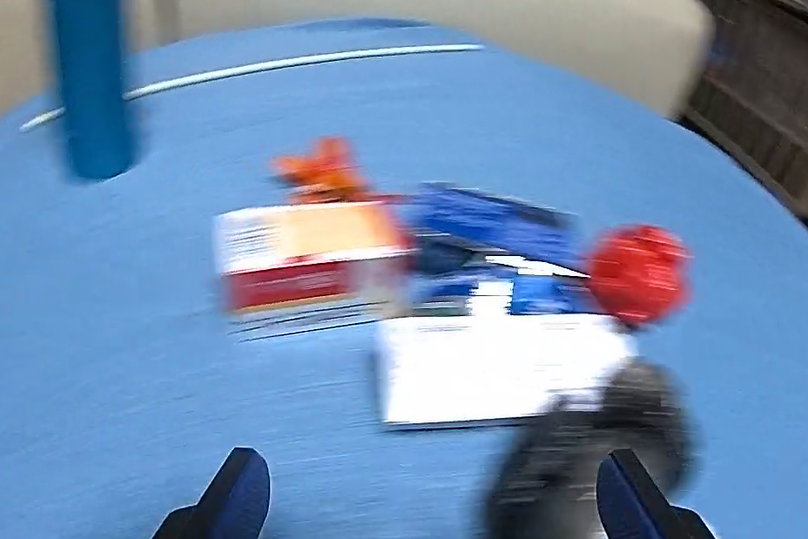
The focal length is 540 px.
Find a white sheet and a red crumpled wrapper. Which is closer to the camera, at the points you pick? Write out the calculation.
White sheet: pixel (482, 372), depth ≈ 23.7 cm
Red crumpled wrapper: pixel (639, 263), depth ≈ 28.8 cm
Depths: 23.7 < 28.8
Closer to the camera: white sheet
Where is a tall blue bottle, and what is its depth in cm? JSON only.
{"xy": [90, 23], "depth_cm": 26.1}
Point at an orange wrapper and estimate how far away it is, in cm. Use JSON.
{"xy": [326, 167], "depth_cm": 34.4}
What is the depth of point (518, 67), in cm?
66.0
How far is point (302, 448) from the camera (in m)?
0.224
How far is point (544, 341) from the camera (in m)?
0.248
